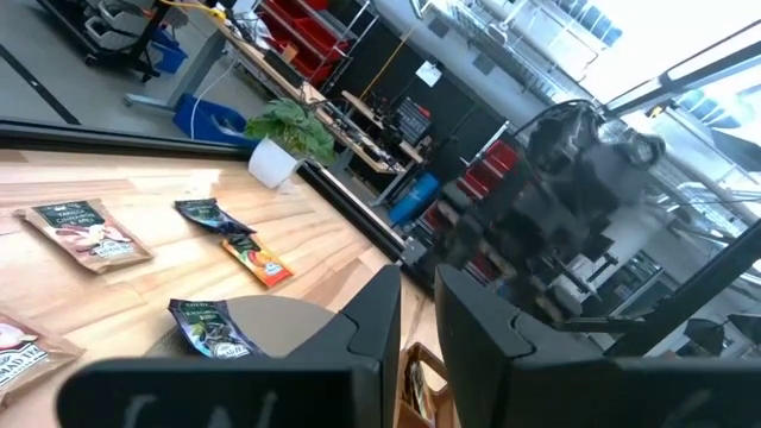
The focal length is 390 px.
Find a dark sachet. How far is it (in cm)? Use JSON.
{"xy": [202, 212], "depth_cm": 43.8}
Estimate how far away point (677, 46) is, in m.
2.987
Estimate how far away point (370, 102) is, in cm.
477.0
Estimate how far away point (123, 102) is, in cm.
238.7
